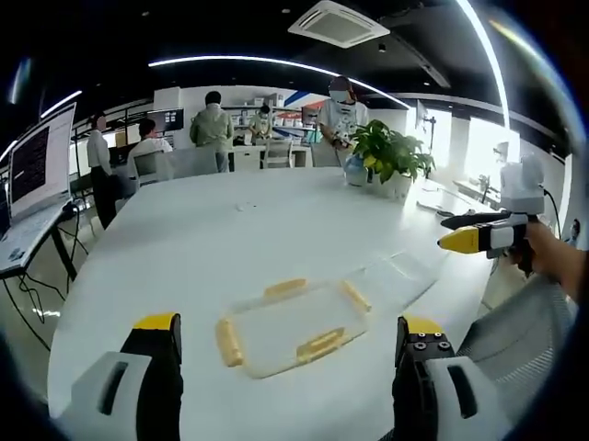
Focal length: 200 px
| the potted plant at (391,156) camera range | 0.687 meters. |
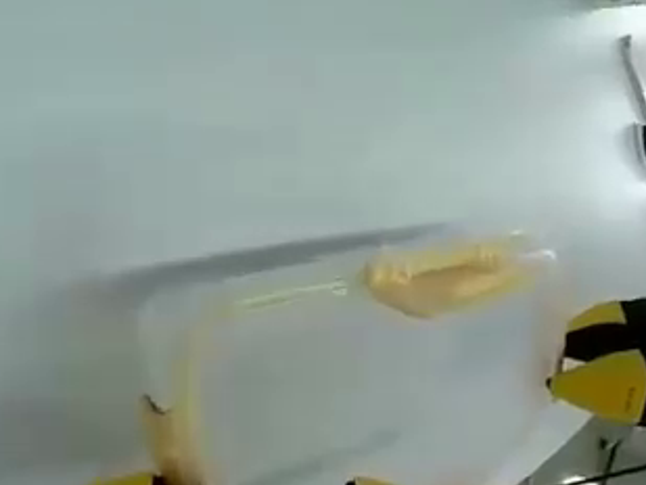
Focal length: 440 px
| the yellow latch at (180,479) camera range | 0.102 meters. |
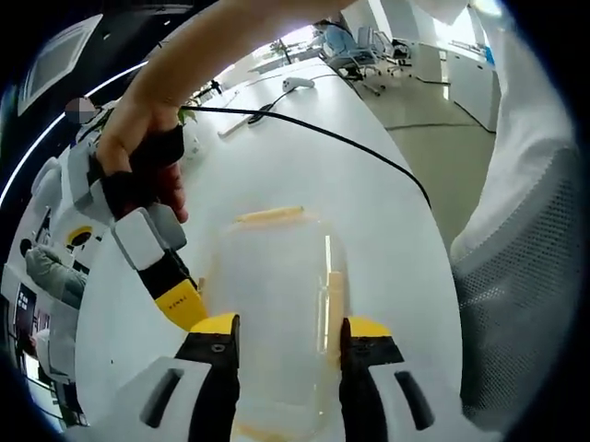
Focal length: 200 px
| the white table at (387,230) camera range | 0.200 meters. |
